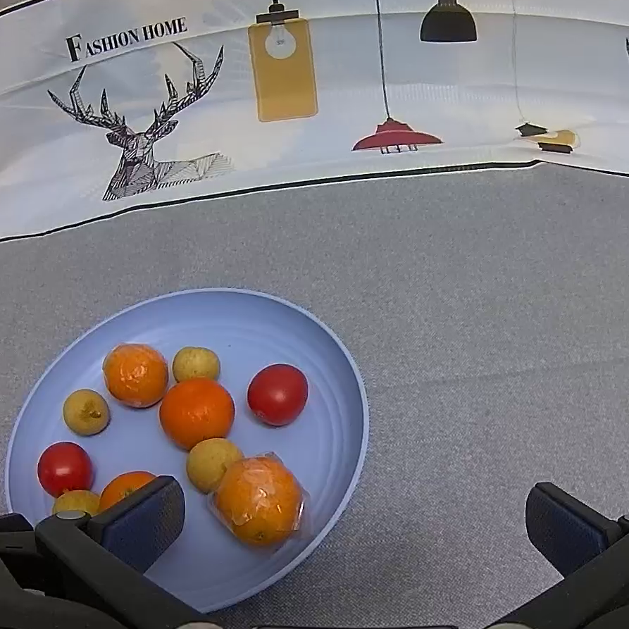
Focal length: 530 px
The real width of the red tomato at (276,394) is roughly 1.2 in.
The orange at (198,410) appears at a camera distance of 10.0 in.
